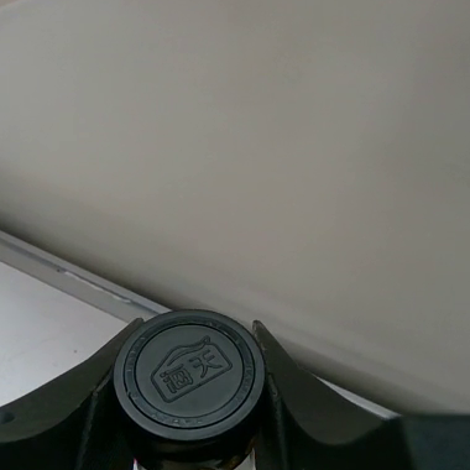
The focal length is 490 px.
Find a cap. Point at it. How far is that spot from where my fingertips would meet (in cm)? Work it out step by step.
Where the fingertips would meet: pixel (197, 332), depth ≈ 14.9 cm
Cap: pixel (188, 372), depth ≈ 9.6 cm
Forward = object depth - fingertip depth = 9.6 - 14.9 = -5.3 cm
Right of the fingertips ≈ 0.1 cm
Down from the fingertips ≈ 0.2 cm
Straight-line distance = √(forward² + right² + down²) = √((-5.3)² + 0.1² + 0.2²) = 5.3 cm
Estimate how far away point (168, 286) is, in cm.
54.5
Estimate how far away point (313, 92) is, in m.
0.334
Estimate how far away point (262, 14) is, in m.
0.319
